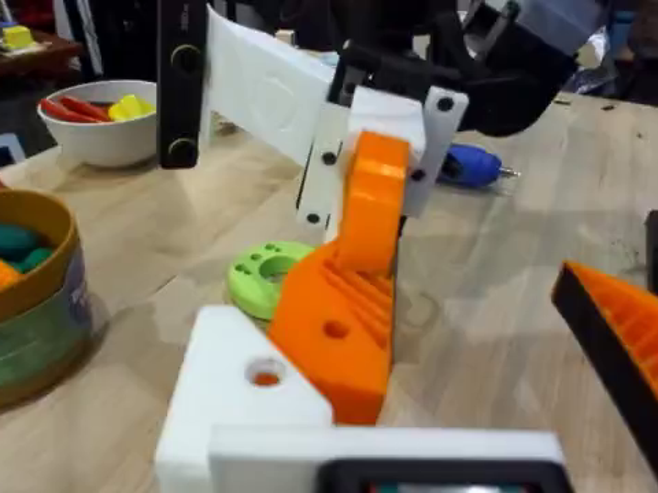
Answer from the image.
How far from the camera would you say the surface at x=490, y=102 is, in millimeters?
318 millimeters.

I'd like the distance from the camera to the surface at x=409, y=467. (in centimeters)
10.4 centimeters.

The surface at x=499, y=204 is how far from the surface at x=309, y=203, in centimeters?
34.4 centimeters.

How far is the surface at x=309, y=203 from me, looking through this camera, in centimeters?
28.1 centimeters.

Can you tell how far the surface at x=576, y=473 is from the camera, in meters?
0.300 meters.

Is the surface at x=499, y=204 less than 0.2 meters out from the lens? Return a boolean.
False

